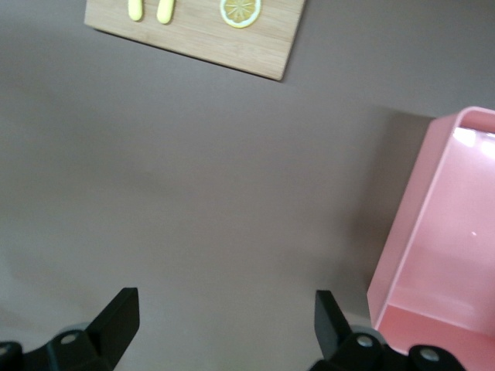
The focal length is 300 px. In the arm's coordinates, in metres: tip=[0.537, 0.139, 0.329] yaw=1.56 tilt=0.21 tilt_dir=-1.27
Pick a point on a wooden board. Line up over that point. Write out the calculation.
Wooden board: pixel (257, 49)
Going straight down, the gripper lands at: (282, 186)
Offset right in the image ~ -0.036 m
Offset up in the image ~ 0.209 m
Image right, in the arm's axes = (cos(yaw), sin(yaw)) = (cos(1.56), sin(1.56)) = (0.011, 1.000)
Image up, in the arm's axes = (-sin(yaw), cos(yaw)) = (-1.000, 0.011)
Move = offset right * image right + offset up * image up = -0.036 * (0.011, 1.000) + 0.209 * (-1.000, 0.011) = (-0.209, -0.034) m
Goal = tip + move = (0.537, 0.139) + (-0.209, -0.034) = (0.328, 0.105) m
Distance to move = sqrt((-0.209)**2 + (-0.034)**2) = 0.212 m
Lined up before the move (within 0.02 m)? 0.212 >= 0.02, so no
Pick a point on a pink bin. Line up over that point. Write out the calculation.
Pink bin: pixel (431, 290)
Going straight down, the gripper lands at: (282, 186)
Offset right in the image ~ 0.238 m
Offset up in the image ~ -0.161 m
Image right, in the arm's axes = (cos(yaw), sin(yaw)) = (cos(1.56), sin(1.56)) = (0.011, 1.000)
Image up, in the arm's axes = (-sin(yaw), cos(yaw)) = (-1.000, 0.011)
Move = offset right * image right + offset up * image up = 0.238 * (0.011, 1.000) + (-0.161) * (-1.000, 0.011) = (0.164, 0.236) m
Goal = tip + move = (0.537, 0.139) + (0.164, 0.236) = (0.701, 0.375) m
Distance to move = sqrt(0.164**2 + 0.236**2) = 0.287 m
Lined up before the move (within 0.02 m)? 0.287 >= 0.02, so no
